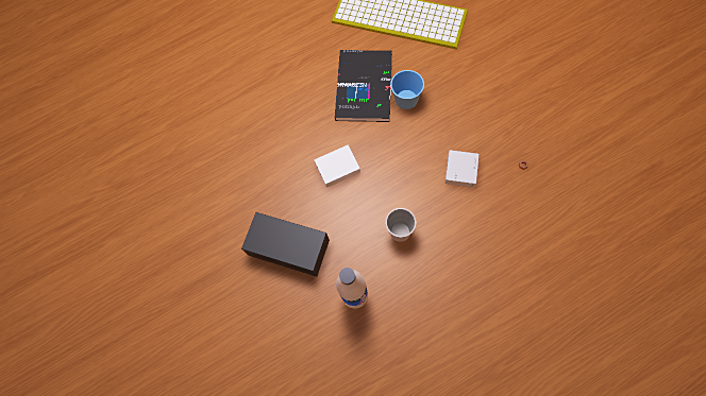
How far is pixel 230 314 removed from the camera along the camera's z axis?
123.3 cm

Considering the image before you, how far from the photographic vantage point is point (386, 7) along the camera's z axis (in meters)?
1.47

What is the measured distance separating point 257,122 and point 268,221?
307 millimetres

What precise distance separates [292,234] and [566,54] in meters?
0.86

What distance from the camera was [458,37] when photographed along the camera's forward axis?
55.96 inches

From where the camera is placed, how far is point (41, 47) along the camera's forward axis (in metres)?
1.52

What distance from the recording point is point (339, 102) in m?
1.38

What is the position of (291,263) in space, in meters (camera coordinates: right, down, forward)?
(-0.137, 0.146, 1.193)

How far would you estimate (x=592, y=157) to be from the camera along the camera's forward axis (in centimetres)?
129.9

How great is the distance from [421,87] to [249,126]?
0.46 metres

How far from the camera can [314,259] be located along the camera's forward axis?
1.19 m

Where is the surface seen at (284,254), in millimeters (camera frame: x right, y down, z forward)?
(-155, 126, 1201)

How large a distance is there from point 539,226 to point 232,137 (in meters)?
0.80

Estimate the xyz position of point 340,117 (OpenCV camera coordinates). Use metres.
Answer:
(-0.032, -0.208, 1.360)

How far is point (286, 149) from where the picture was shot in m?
1.36

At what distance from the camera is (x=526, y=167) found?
1294 millimetres

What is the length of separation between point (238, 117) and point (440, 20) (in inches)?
24.02
